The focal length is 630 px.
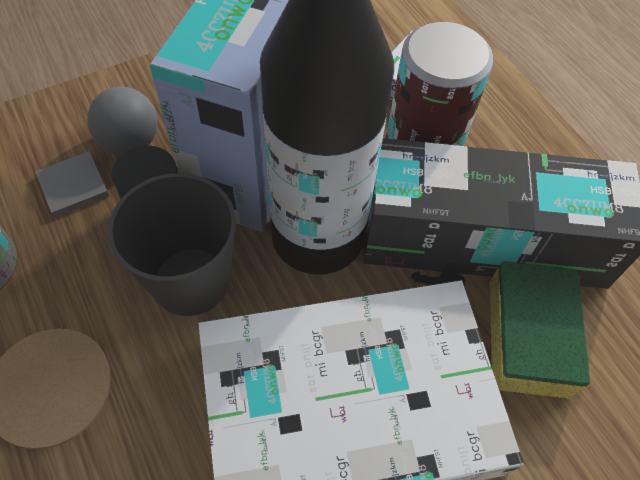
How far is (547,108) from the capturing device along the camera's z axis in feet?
1.946

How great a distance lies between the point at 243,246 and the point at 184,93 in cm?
14.8

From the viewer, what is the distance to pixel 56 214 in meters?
0.515

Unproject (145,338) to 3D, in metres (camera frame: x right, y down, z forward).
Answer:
(-0.128, 0.073, 0.466)

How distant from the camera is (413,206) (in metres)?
0.445

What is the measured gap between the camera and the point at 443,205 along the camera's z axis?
0.447m

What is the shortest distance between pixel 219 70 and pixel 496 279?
0.252 m

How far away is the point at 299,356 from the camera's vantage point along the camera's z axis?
42.6 centimetres

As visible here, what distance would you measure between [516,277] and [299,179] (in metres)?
0.183

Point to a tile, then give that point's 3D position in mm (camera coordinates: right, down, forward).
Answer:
[71,184], at (-206, -46, 524)

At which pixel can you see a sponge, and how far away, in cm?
(538, 330), 44.1 cm

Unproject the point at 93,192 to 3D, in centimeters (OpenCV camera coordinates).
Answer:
(-18.6, -3.9, 52.1)

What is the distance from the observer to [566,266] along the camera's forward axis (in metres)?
0.474

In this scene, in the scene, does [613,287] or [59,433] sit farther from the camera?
[613,287]

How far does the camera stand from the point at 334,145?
36.0cm

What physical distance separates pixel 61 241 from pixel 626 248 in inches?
16.78

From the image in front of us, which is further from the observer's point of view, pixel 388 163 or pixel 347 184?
pixel 388 163

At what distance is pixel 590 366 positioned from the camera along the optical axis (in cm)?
46.5

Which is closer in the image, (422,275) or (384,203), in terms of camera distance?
(384,203)
